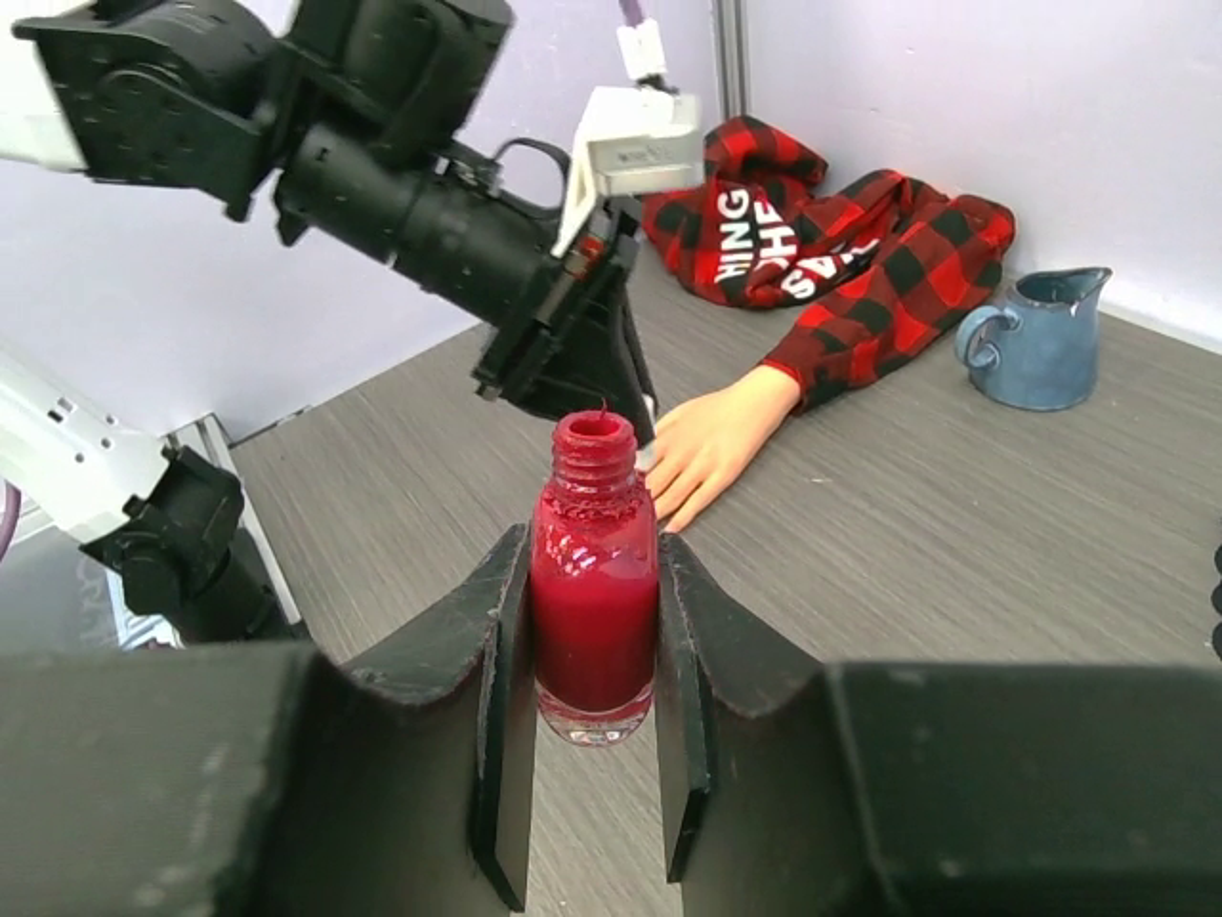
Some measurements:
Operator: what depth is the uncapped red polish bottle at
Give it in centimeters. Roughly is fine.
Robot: The distance between the lens and the uncapped red polish bottle is 11 cm.
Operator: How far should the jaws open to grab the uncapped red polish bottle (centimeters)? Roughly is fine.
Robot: From the image, the width of the uncapped red polish bottle is estimated at 2 cm.
